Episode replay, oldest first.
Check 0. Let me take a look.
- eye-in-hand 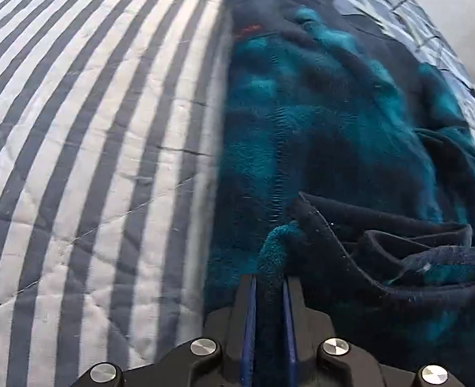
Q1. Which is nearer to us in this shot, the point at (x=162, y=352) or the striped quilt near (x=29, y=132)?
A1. the point at (x=162, y=352)

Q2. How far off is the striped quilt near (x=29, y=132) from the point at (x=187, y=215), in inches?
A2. 4.2 inches

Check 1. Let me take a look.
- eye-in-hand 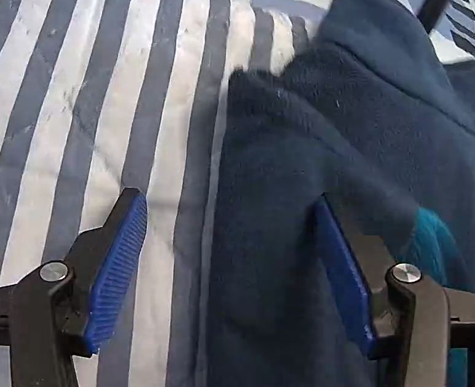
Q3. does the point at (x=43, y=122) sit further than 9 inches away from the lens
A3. no

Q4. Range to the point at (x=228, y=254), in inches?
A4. 4.7 inches

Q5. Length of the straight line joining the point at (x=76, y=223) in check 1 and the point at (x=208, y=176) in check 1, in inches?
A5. 2.0 inches

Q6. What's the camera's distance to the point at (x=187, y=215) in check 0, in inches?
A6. 6.7 inches

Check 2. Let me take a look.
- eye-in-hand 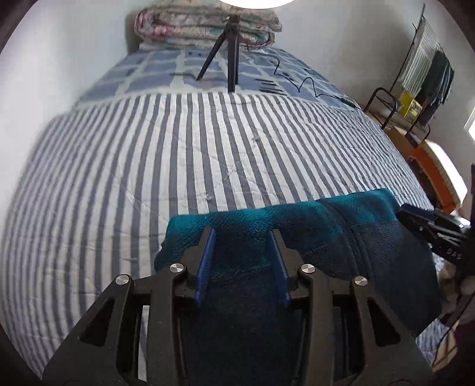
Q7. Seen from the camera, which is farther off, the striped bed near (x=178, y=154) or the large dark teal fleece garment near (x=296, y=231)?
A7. the striped bed

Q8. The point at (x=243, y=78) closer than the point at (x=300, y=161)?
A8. no

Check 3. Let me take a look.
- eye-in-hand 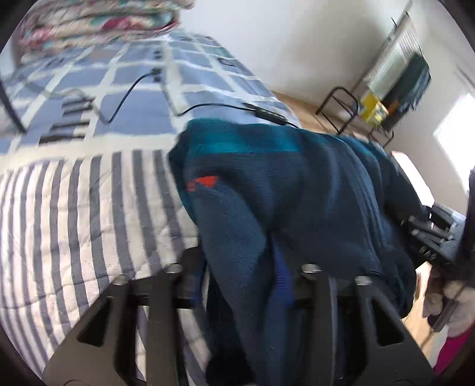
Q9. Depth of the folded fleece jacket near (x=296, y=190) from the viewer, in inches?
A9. 4.5 inches

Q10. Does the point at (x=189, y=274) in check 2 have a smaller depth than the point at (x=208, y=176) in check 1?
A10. yes

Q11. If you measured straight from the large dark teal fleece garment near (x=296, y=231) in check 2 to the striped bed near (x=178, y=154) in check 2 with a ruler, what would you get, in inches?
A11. 7.2 inches

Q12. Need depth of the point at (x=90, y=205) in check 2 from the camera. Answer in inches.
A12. 6.6 inches

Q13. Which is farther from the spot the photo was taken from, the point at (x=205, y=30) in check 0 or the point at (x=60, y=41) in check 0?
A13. the point at (x=205, y=30) in check 0

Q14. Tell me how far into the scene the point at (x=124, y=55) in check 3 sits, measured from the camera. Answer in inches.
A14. 13.2 inches

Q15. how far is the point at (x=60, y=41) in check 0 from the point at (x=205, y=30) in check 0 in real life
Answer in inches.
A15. 5.0 inches

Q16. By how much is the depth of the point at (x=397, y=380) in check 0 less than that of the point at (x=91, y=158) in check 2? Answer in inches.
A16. 5.7 inches

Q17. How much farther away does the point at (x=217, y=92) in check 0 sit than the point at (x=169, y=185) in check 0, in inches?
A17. 2.0 inches

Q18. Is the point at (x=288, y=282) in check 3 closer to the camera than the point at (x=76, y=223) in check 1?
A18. yes

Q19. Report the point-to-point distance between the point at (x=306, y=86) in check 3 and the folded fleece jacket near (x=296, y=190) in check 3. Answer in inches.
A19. 71.8 inches

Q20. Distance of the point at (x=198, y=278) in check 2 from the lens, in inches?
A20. 2.9 inches

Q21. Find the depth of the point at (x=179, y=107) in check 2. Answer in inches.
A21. 12.2 inches

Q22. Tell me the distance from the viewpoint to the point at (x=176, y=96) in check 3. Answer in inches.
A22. 10.9 inches

